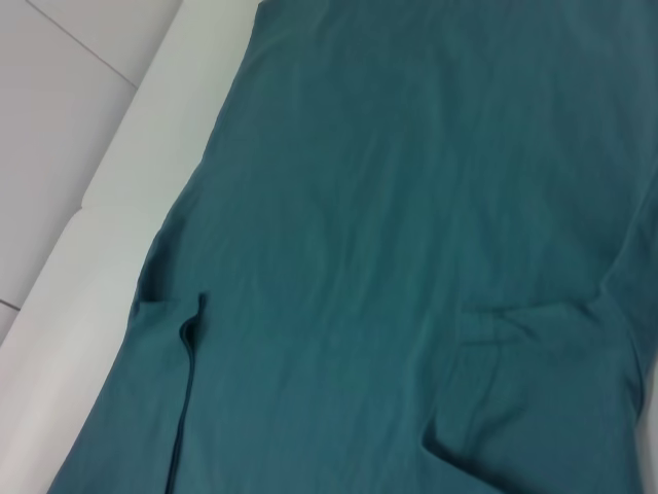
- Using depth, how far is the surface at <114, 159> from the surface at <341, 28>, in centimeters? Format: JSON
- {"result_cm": 41.8}
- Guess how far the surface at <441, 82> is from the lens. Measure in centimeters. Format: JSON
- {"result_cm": 47.9}
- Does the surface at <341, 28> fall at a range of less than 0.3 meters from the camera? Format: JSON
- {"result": false}
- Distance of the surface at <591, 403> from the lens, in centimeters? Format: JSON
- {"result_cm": 28.4}
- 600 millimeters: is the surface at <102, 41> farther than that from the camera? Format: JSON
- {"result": true}
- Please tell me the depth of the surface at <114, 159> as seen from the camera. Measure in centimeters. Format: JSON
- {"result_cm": 88.5}
